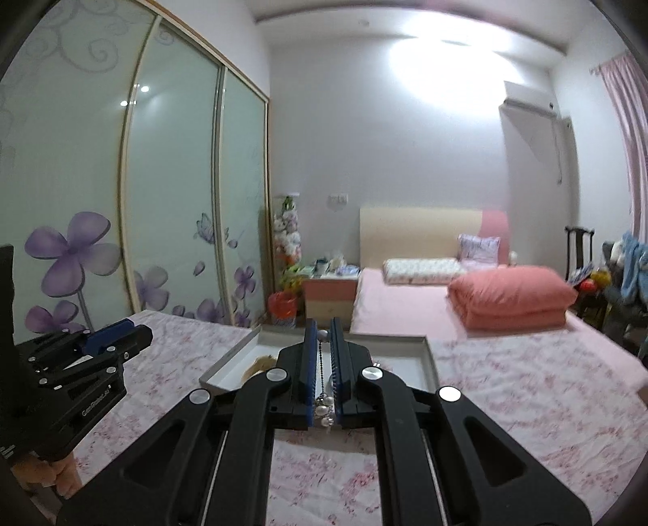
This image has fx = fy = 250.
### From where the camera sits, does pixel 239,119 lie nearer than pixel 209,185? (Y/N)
N.

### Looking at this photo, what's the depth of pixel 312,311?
The distance from the camera to pixel 312,311 comes out to 2.1 metres.

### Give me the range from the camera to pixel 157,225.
The scene depth at pixel 157,225 is 1.1 metres.

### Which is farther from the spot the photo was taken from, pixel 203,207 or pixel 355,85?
Comparing pixel 355,85 and pixel 203,207, the more distant object is pixel 355,85.

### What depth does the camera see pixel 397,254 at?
Pixel 397,254 is at a depth of 2.2 metres.

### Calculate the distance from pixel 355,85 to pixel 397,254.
A straight line from pixel 355,85 to pixel 397,254 would be 1.7 metres long.

